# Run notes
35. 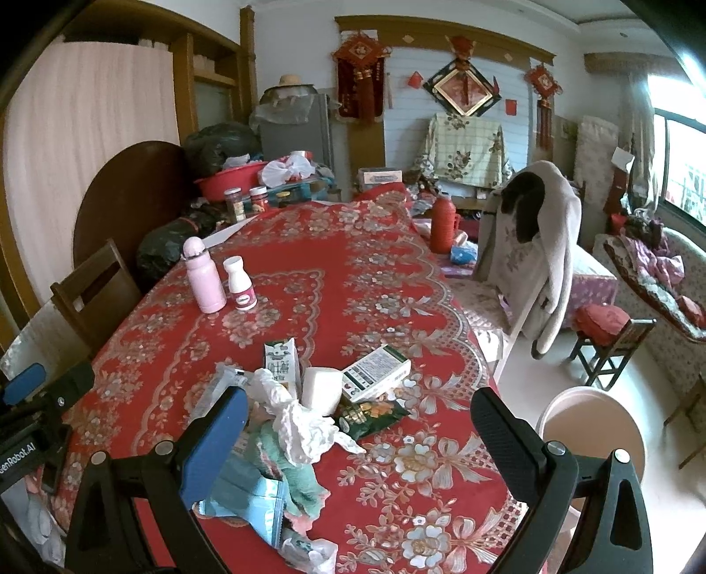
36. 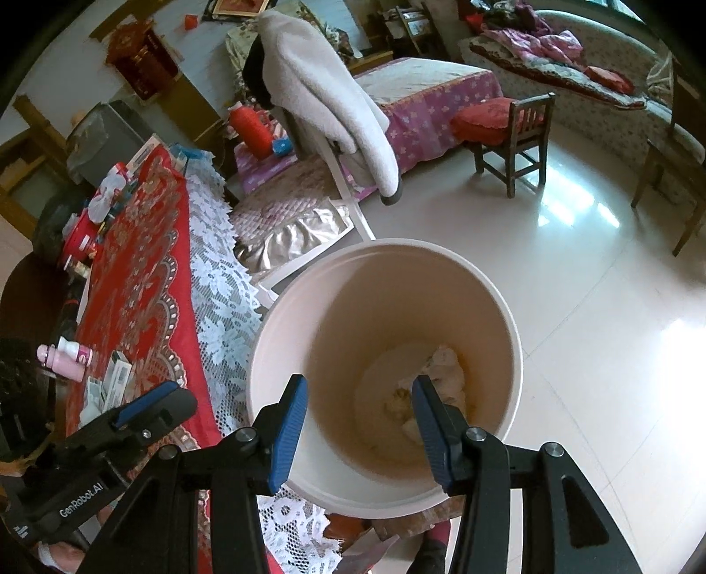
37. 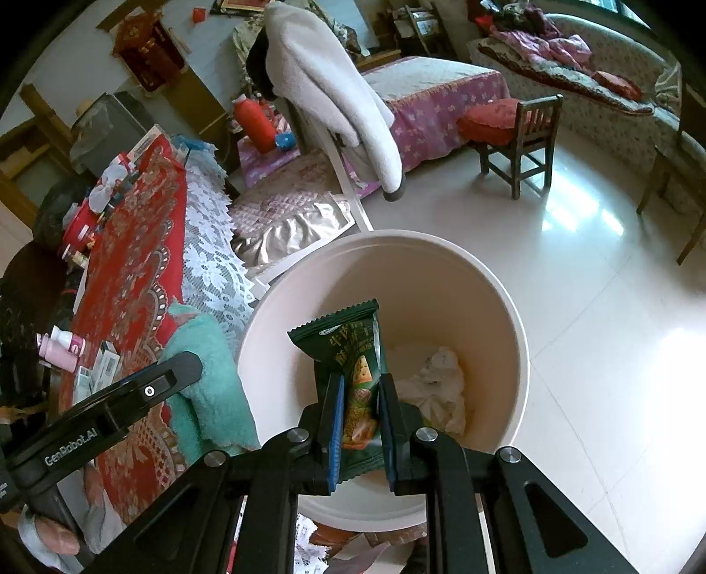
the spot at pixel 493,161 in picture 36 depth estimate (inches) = 43.2
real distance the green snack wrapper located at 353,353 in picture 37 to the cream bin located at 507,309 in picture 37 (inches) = 5.1
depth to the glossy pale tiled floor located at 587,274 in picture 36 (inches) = 30.7
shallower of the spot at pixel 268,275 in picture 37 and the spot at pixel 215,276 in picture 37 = spot at pixel 215,276 in picture 37
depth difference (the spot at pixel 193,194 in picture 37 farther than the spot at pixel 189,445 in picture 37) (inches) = 15.8
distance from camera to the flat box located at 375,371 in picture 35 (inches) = 14.0
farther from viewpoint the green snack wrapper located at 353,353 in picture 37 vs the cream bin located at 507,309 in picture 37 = cream bin
